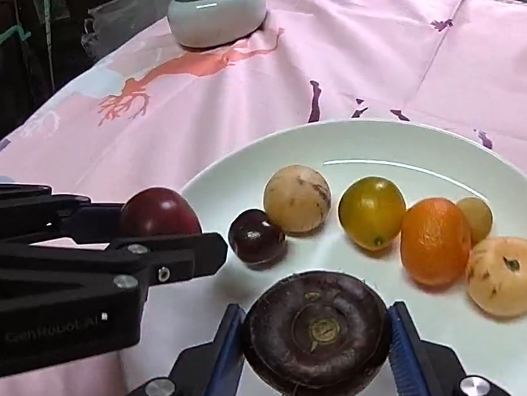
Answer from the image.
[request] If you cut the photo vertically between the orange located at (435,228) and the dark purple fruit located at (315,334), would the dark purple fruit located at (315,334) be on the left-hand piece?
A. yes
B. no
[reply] A. yes
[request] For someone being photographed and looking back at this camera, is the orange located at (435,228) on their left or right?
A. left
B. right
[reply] A. left
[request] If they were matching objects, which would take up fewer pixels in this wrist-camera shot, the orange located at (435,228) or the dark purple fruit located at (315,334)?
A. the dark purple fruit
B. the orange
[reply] B. the orange
